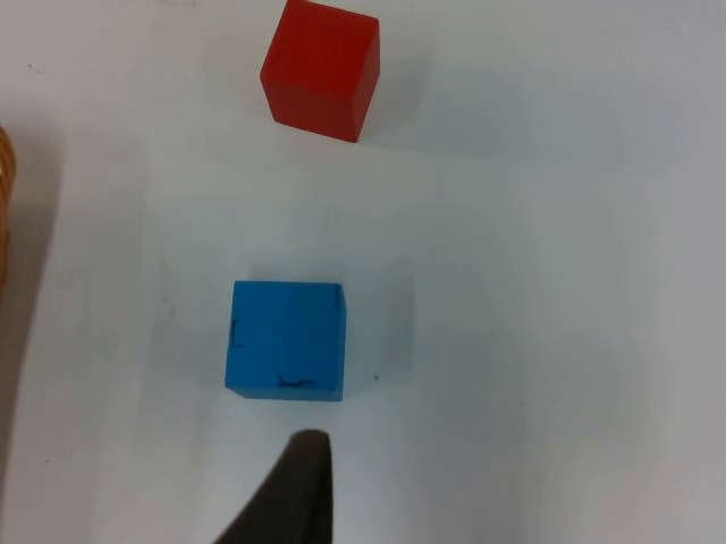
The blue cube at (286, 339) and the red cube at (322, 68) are 13.9 centimeters apart.
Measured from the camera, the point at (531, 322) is 35.6 centimeters away.
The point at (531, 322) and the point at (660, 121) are 13.8 centimeters apart.
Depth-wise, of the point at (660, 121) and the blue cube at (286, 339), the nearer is the blue cube at (286, 339).
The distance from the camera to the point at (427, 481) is 33.5 centimeters.
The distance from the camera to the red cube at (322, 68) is 34.5 centimeters.
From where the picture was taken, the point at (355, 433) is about 34.2 centimeters away.
